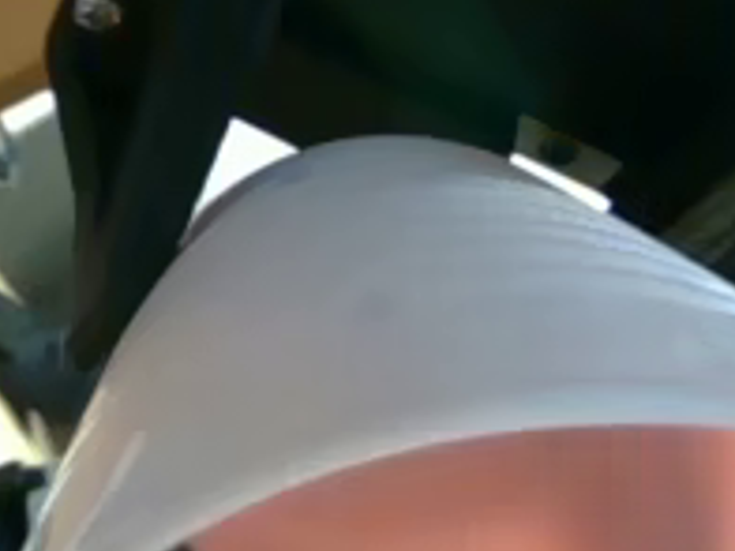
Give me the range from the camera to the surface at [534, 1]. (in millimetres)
172 millimetres
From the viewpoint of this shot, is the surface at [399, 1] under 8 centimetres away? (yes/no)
no
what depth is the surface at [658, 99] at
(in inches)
7.2 inches
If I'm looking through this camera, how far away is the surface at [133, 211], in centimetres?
12.8 centimetres
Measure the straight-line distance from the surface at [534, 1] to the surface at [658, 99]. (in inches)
0.9 inches
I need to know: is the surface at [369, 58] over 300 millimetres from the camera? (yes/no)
no
